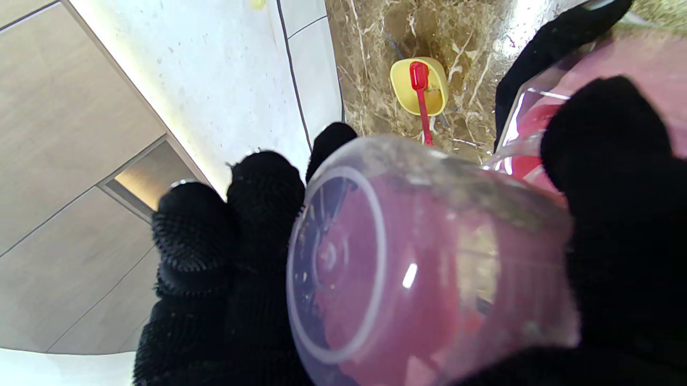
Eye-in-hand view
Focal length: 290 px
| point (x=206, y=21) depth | 20 in |
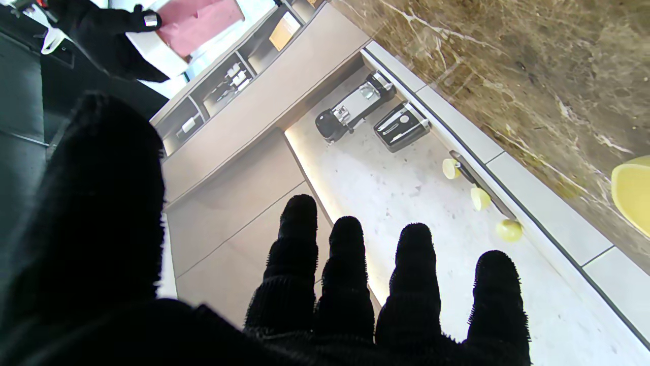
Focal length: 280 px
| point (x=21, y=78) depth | 99 in |
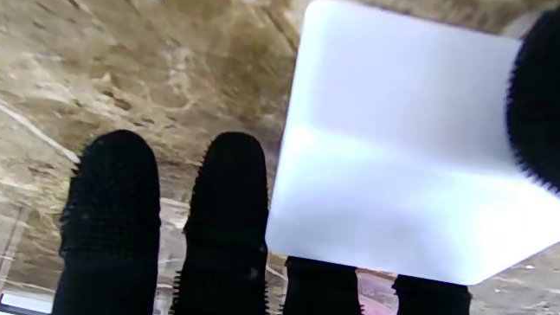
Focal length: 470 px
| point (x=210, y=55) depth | 4 in |
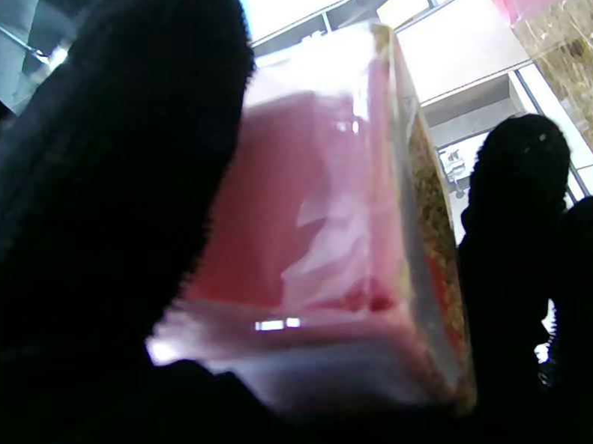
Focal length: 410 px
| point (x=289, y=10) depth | 44 in |
